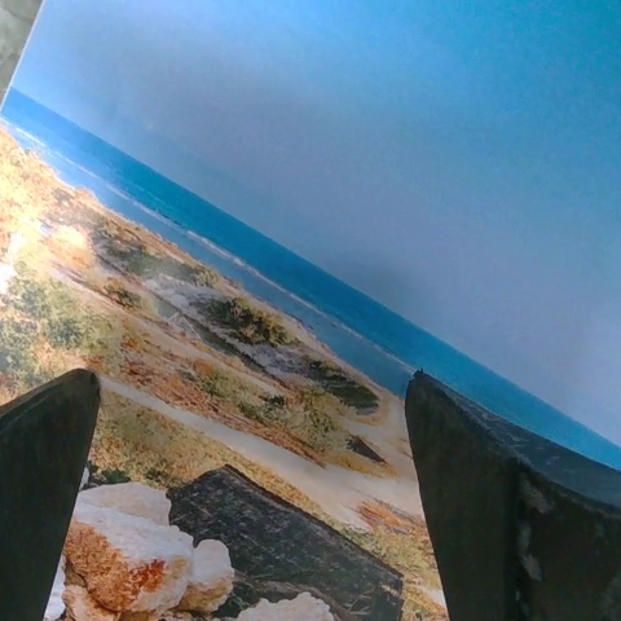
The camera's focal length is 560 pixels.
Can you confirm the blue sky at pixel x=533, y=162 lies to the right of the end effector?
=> yep
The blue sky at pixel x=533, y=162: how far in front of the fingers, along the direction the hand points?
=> 3.5cm
